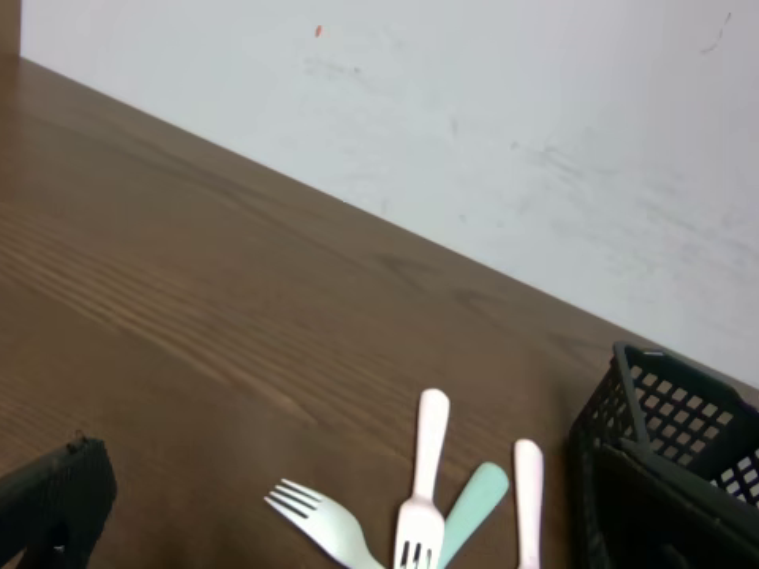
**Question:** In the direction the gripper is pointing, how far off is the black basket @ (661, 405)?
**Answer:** 23.1 centimeters.

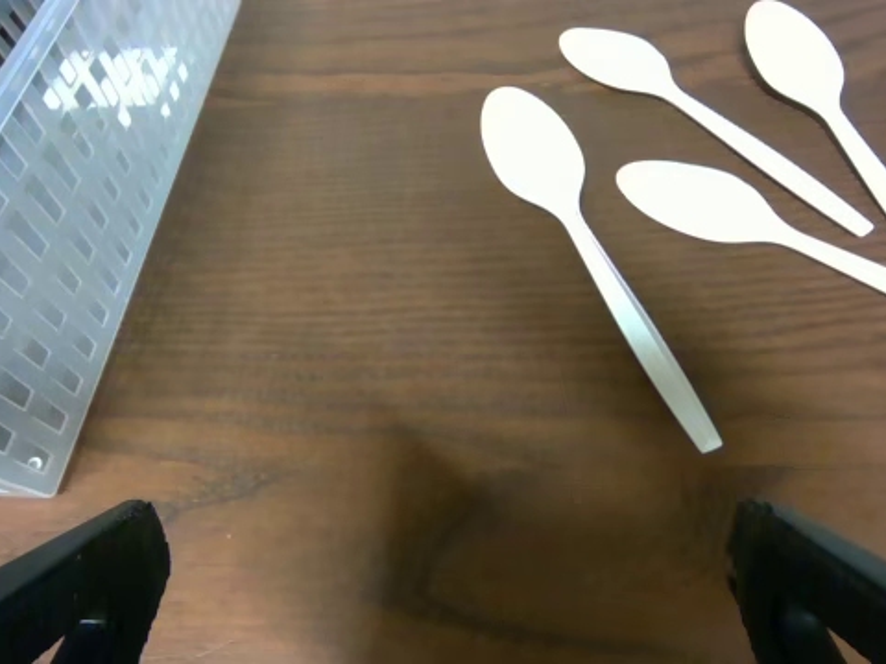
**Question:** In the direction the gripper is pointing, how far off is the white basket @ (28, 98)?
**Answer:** 11.7 centimeters.

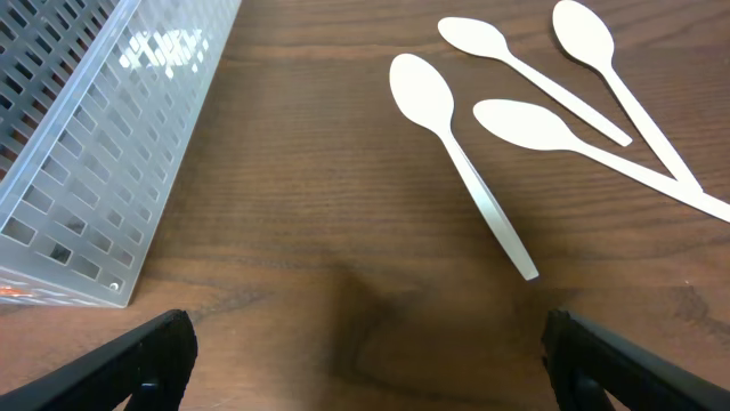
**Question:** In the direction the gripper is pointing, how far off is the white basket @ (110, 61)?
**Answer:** 11.6 centimeters.

